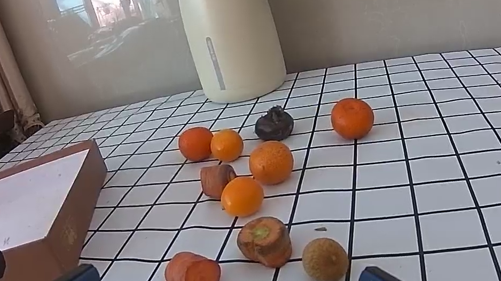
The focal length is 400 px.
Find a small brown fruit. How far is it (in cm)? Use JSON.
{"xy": [325, 259], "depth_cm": 22.9}
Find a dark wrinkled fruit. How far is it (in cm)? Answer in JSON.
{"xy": [277, 124], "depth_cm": 42.7}
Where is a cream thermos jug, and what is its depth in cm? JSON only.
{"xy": [227, 16], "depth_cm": 52.6}
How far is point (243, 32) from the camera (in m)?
0.537
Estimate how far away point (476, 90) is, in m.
0.410
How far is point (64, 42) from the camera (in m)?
0.784
